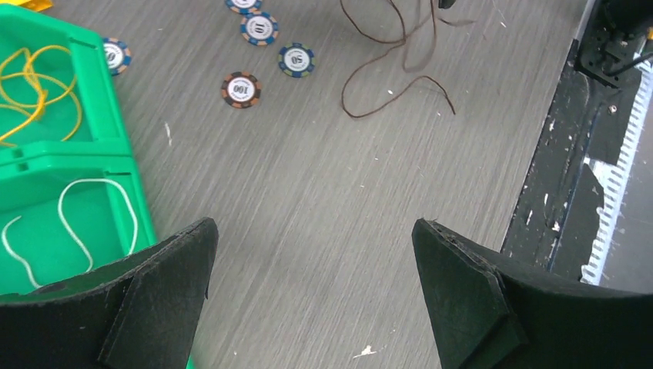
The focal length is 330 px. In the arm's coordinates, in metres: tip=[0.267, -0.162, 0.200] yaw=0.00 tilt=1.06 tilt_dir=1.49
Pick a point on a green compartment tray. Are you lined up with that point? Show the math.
Green compartment tray: at (32, 31)
Where the gripper would land if lowered vertically: (294, 237)
Gap right in the image ≈ -0.217 m
Gap up in the image ≈ 0.161 m
Image right, in the arm's axes = (cos(yaw), sin(yaw)) = (cos(0.00), sin(0.00)) = (1.000, 0.000)
Image up, in the arm's axes = (-sin(yaw), cos(yaw)) = (0.000, 1.000)
Move = gap right * image right + gap up * image up = -0.217 * (1.000, 0.000) + 0.161 * (0.000, 1.000) = (-0.217, 0.161) m
Goal = tip + move = (0.267, -0.162) + (-0.217, 0.161) = (0.050, -0.001) m
Distance to move = sqrt((-0.217)^2 + 0.161^2) = 0.270 m
Lined up (within 0.02 m)? 0.270 >= 0.02, so no
